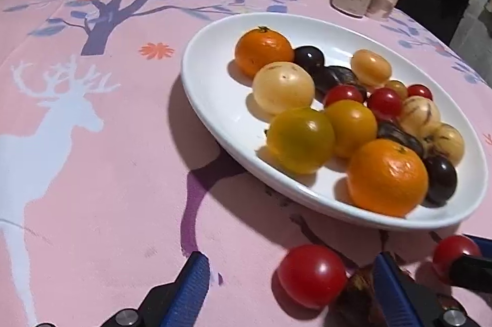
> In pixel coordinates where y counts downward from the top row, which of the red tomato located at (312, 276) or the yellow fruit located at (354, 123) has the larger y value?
the red tomato
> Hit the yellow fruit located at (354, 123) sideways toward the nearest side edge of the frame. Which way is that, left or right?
right
